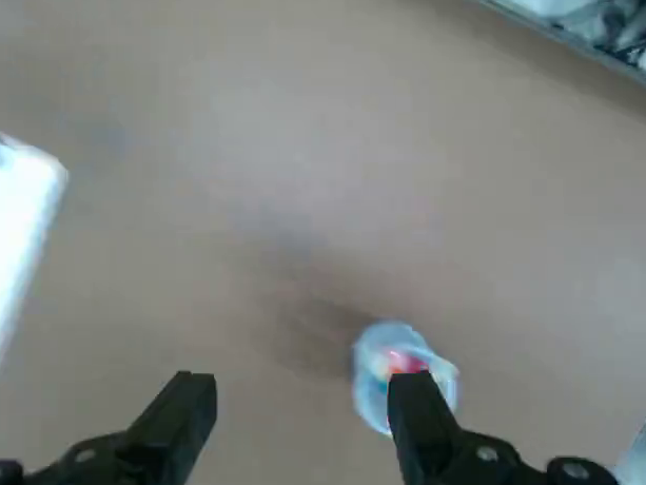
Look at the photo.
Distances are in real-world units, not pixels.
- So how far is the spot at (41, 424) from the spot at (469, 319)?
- 0.515 metres
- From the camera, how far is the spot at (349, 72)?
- 0.440 metres
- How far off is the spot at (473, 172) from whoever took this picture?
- 0.444 metres
